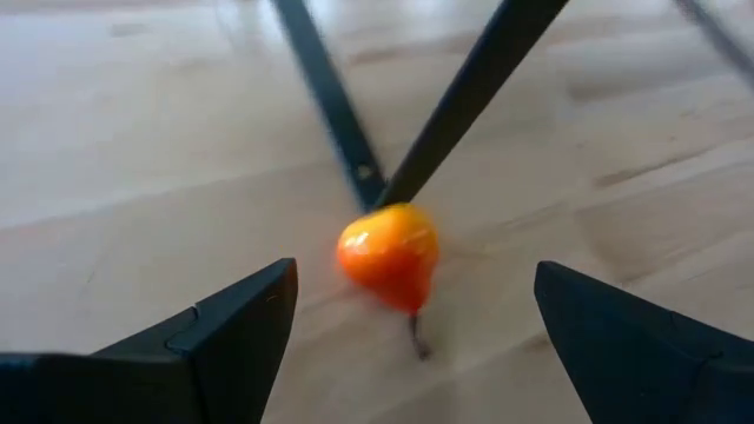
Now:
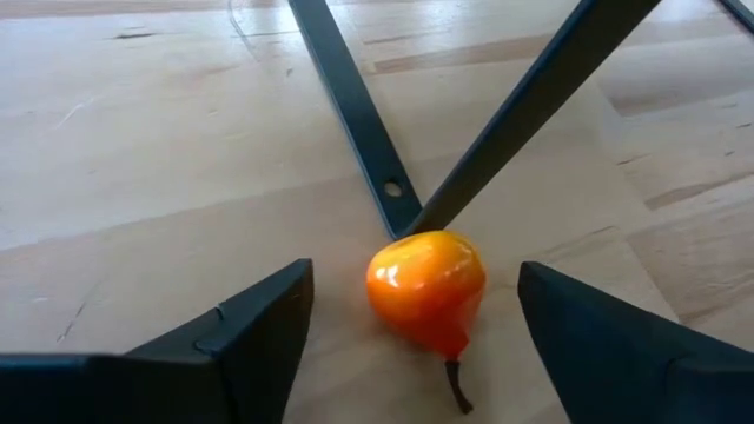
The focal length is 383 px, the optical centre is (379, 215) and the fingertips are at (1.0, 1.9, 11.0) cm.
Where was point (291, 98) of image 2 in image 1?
[275, 89]
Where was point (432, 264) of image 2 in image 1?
[393, 233]
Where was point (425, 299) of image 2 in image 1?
[388, 263]
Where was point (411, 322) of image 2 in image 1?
[377, 282]
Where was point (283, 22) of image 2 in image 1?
[266, 20]
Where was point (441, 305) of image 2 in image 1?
[401, 268]
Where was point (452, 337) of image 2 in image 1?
[412, 295]
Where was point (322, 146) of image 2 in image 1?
[303, 133]
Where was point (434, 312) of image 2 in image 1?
[395, 274]
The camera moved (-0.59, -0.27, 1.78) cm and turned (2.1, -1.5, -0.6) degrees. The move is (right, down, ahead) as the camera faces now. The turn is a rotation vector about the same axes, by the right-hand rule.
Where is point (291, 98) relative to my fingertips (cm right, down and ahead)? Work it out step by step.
Match in image 1: (275, 89)
Lens distortion: small
Without the rotation = (275, 89) rotated by (-2.1, 1.5, 0.6) degrees = (288, 104)
Shift in y = 104 - 98 = 6 px, too small to triangulate
Estimated depth ≈ 14.1 cm
Right of the camera = (x - centre x) · depth / focal length = (291 - 379) · 14.1 / 383 = -3.2 cm
Down from the camera = (y - centre y) · depth / focal length = (98 - 215) · 14.1 / 383 = -4.3 cm
From the fingertips = (right, down, depth) - fingertips = (-3.2, -4.3, 14.1) - (1.0, 1.9, 11.0) = (-4.2, -6.2, 3.1) cm
Between the fingers? no
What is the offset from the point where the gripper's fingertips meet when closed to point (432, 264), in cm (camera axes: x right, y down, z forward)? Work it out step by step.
Match in image 1: (393, 233)
Lens distortion: small
Without the rotation = (393, 233) rotated by (-2.1, 1.5, 0.6) degrees = (403, 247)
Shift in x = 403 - 432 = -29 px
Pixels from centre = 403 - 379 = 24 px
Depth = (focal length · move right - pixels from centre · move ahead) / shift = (383 · (-0.59) - 24 · 1.78) / (-29) = (-225.97 - 42.72) / (-29) = -268.69 / (-29) = 9.3 cm
Right of the camera = (x - centre x) · depth / focal length = (432 - 379) · 9.3 / 383 = 1.3 cm
Down from the camera = (y - centre y) · depth / focal length = (264 - 215) · 9.3 / 383 = 1.2 cm
From the fingertips = (right, down, depth) - fingertips = (1.3, 1.2, 9.3) - (1.0, 1.9, 11.0) = (0.3, -0.7, -1.7) cm
Between the fingers? maybe
